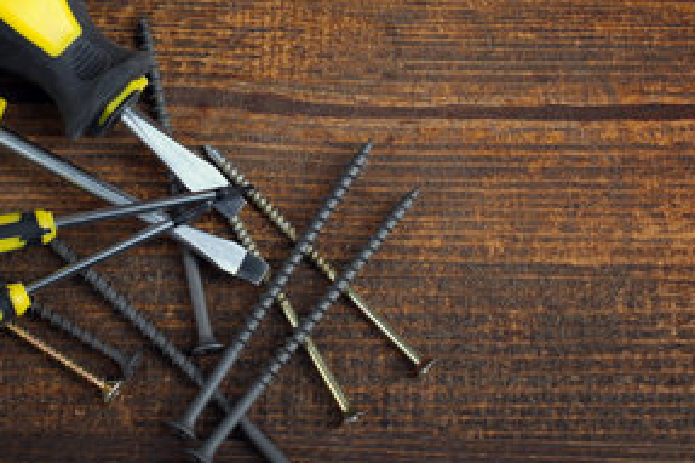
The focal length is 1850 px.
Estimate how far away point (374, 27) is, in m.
0.477
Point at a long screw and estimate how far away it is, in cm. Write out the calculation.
Position in the image: (187, 255)
Edge pixels: (141, 18), (209, 352)
Size in pixels = √((209 - 141)² + (352 - 18)²) = 341 px
True size ≈ 8.2 cm
Depth = focal length · true size / size in pixels = 1850 · 8.2 / 341 = 44.5 cm
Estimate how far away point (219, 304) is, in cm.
45.5
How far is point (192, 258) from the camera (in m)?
0.454
